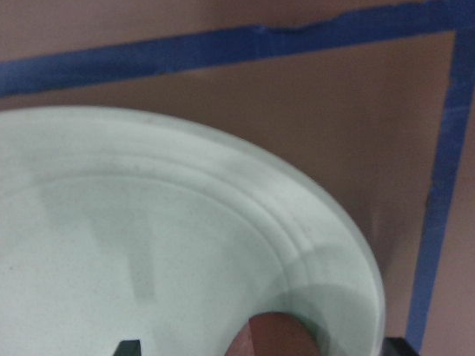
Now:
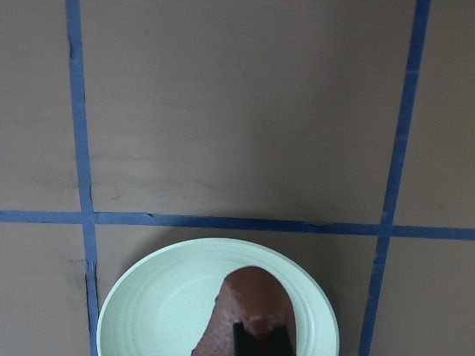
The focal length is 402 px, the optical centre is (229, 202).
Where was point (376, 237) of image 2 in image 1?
[451, 35]
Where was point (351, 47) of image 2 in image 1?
out of view
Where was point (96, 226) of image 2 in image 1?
out of view
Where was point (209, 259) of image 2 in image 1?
[36, 180]
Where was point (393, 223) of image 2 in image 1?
out of view
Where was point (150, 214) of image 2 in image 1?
out of view
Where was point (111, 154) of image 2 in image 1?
out of view
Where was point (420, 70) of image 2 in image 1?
out of view
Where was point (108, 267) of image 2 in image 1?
out of view
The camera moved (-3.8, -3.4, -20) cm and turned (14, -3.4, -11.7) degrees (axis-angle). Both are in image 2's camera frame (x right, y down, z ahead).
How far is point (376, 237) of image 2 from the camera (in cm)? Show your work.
Same point in image 1: (451, 35)
Lens distortion: small
With the camera's turn undone = (451, 35) rotated by (-14, 3.4, 11.7) degrees = (489, 186)
Shift in x = 489 − 376 = 113 px
Pixels from centre = 489 − 229 = 260 px
Depth = (focal length × move right − pixels from centre × move ahead) ÷ shift = (402 × (-3.8) − 260 × (-20)) ÷ 113 = (-1527.6 − (-5200)) ÷ 113 = 3672.4 ÷ 113 = 32.5 cm
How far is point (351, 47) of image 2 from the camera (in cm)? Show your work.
Same point in image 1: out of view, so can't triangulate
Depth ≈ 28.2 cm
